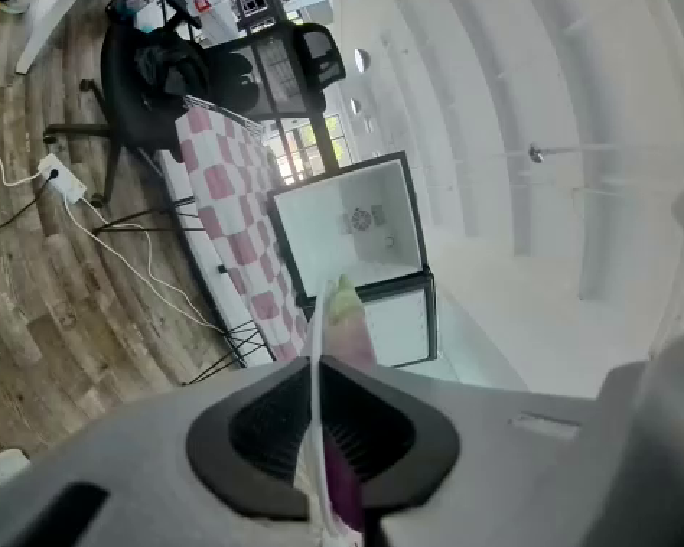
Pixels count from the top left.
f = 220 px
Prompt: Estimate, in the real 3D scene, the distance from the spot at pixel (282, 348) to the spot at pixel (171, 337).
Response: 31.1 inches

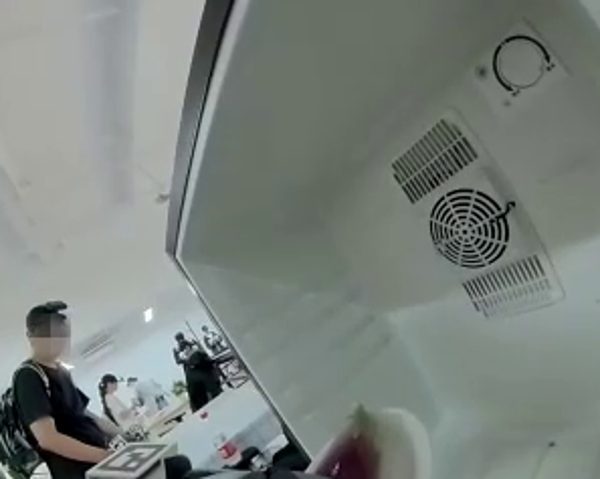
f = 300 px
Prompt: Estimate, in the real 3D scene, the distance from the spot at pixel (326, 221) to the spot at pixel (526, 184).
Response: 10.2 inches

